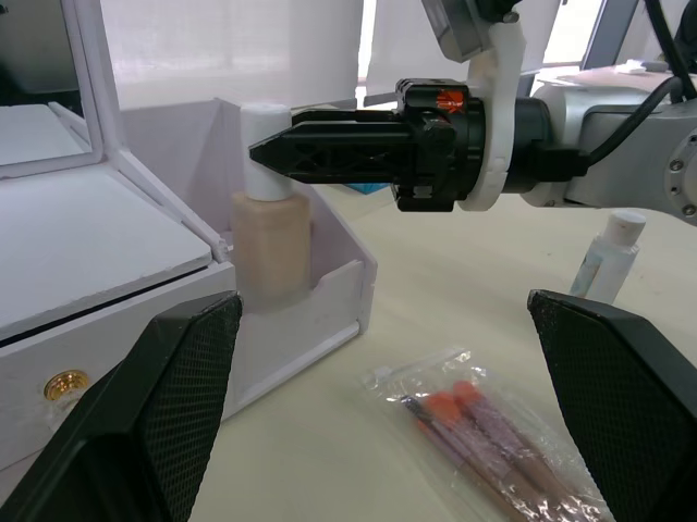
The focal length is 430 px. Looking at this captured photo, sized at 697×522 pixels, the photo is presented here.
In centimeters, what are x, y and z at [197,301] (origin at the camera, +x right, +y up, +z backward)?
(-3.1, -0.9, -9.0)

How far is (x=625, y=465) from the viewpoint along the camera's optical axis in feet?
0.223

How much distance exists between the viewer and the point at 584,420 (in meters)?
0.079

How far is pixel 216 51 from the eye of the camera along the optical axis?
790 mm

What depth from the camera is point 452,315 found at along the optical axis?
0.352 meters

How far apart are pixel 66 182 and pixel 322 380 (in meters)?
0.192

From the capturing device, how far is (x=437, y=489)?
8.96 inches

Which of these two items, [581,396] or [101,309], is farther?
[101,309]

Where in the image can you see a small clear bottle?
[610, 256]

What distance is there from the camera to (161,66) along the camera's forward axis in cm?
73.1

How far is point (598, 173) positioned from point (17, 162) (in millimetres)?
306

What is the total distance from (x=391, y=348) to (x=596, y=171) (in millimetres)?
176

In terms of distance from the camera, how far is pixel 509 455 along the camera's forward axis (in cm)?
24.5

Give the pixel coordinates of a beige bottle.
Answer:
[268,234]

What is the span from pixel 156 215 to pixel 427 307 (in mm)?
228

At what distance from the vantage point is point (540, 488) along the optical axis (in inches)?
9.00

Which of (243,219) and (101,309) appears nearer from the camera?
(101,309)

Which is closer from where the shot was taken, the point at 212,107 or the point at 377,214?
the point at 212,107

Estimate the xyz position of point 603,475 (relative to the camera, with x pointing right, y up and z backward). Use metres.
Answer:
(0.045, -0.038, -0.073)
